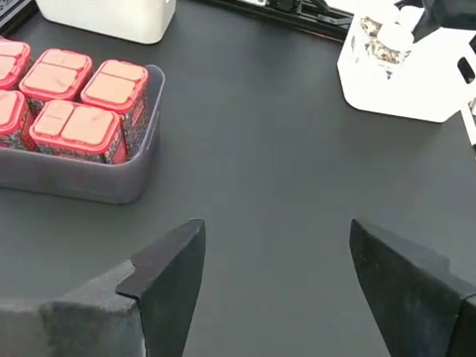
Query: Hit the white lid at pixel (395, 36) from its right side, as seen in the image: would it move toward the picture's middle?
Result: yes
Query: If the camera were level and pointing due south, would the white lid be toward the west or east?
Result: west
